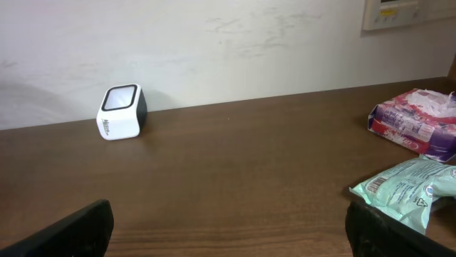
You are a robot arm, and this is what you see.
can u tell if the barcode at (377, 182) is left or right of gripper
right

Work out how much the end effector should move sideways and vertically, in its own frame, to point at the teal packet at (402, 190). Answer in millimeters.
193 mm to the right, 95 mm down

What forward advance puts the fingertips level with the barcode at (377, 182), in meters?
0.153 m

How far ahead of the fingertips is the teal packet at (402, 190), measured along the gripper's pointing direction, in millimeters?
129 mm

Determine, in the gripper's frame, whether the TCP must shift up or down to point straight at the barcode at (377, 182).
down

